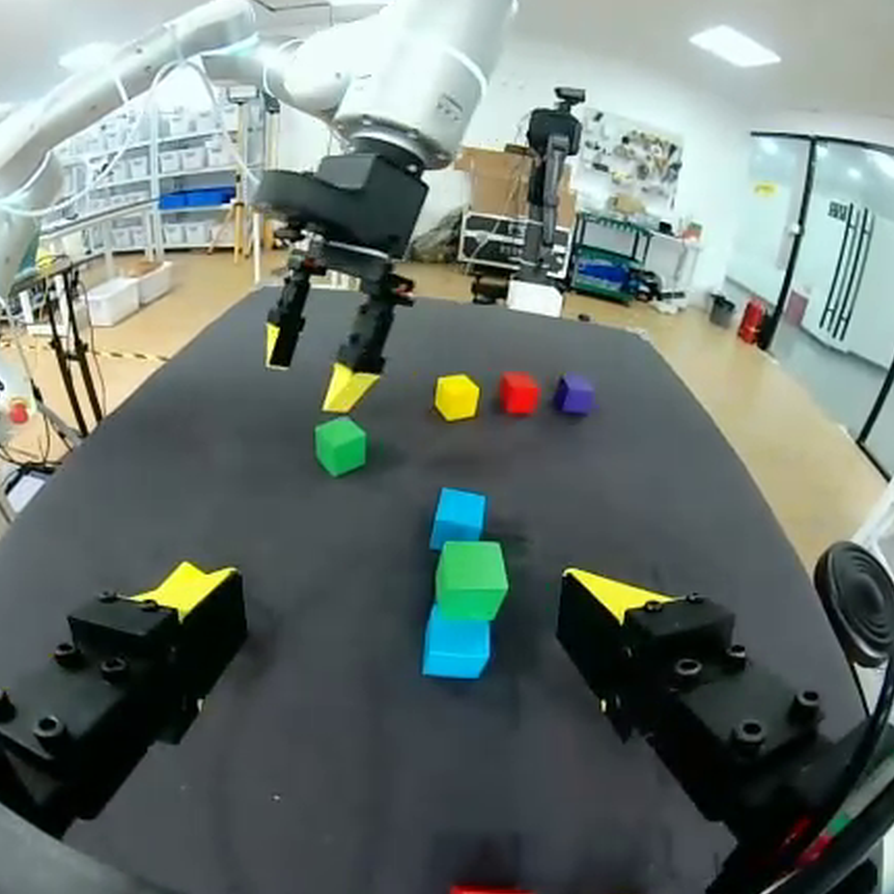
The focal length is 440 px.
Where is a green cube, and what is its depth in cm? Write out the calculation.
Pixel: (471, 583)
Edge pixels: (436, 580), (507, 580)
Size in pixels = 507 − 436 = 71 px
Physical size ≈ 3.4 cm
Distance from the camera = focal length × physical size ÷ size in pixels = 440 × 3.4 ÷ 71 = 21.1 cm
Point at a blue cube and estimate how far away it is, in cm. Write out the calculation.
Pixel: (457, 521)
Edge pixels: (434, 517), (483, 527)
Size in pixels = √((483 − 434)² + (527 − 517)²) = 50 px
Physical size ≈ 3.1 cm
Distance from the camera = focal length × physical size ÷ size in pixels = 440 × 3.1 ÷ 50 = 27.3 cm
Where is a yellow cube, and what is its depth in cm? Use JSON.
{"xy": [457, 390], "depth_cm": 40.9}
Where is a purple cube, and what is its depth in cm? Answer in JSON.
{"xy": [573, 401], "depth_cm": 44.3}
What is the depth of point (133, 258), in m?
3.731
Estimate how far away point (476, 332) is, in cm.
60.1
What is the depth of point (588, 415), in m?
0.448
